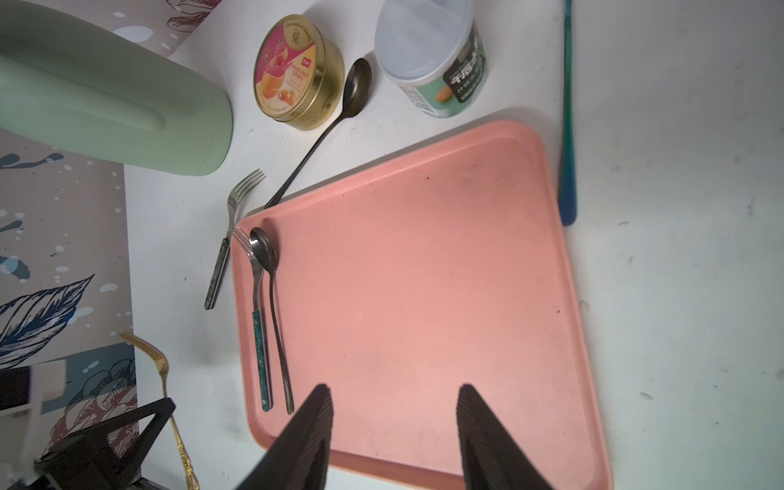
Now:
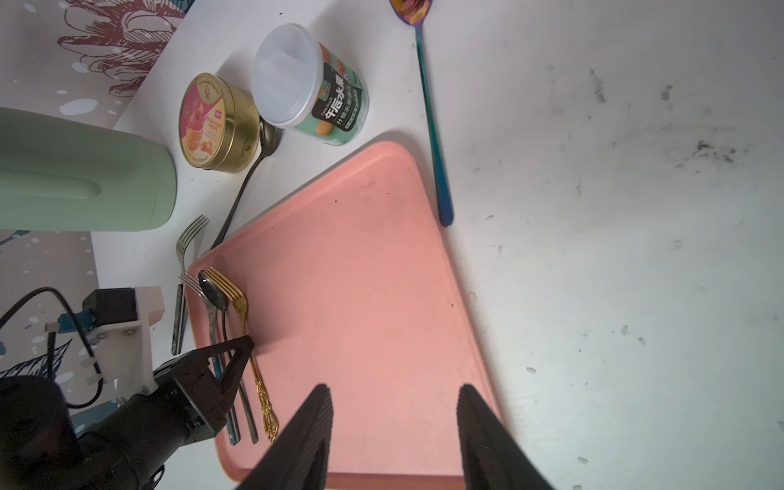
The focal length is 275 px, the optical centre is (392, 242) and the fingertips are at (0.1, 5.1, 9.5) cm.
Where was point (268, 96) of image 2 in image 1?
[397, 47]
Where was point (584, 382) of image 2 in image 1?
[712, 421]
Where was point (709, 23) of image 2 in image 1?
out of view
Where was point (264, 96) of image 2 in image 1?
[392, 46]
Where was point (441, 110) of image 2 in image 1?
[580, 96]
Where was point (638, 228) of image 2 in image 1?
out of view
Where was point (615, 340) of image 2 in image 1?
[764, 382]
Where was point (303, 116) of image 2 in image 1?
[435, 75]
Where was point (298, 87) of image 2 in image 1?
[440, 42]
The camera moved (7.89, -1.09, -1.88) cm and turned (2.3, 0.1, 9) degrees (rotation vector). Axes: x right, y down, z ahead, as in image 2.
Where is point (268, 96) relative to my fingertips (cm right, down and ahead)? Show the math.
In image 1: (397, 47)
Lens distortion: small
Without the rotation = (397, 47) rotated by (-2.3, -0.1, -9) degrees = (367, 65)
Parallax in x = 367 - 268 = 99 px
Pixels from centre = 367 - 392 = -25 px
Depth = (focal length × move right - pixels from centre × move ahead) / parallax = (275 × 7.89 - (-25) × (-1.88)) / 99 = (2169.75 - 47) / 99 = 2122.75 / 99 = 21.4 cm
Right of the camera ≈ -9.7 cm
Down from the camera ≈ -10.6 cm
From the fingertips = (right, down, depth) - fingertips = (-9.7, -10.6, 21.4) - (0.1, 5.1, 9.5) = (-9.8, -15.7, 11.9) cm
If I closed now, would that point be between the fingertips? no
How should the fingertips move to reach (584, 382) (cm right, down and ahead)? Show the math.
In image 1: (712, 421)
Lens distortion: small
Without the rotation = (712, 421) rotated by (-2.3, -0.1, -9) degrees = (744, 383)
Parallax in x = 744 - 584 = 160 px
Pixels from centre = 744 - 392 = 352 px
Depth = (focal length × move right - pixels from centre × move ahead) / parallax = (275 × 7.89 - 352 × (-1.88)) / 160 = (2169.75 - (-661.76)) / 160 = 2831.51 / 160 = 17.7 cm
Right of the camera ≈ 12.3 cm
Down from the camera ≈ 8.4 cm
From the fingertips = (right, down, depth) - fingertips = (12.3, 8.4, 17.7) - (0.1, 5.1, 9.5) = (12.2, 3.3, 8.2) cm
If I closed now, would that point be between the fingertips? no
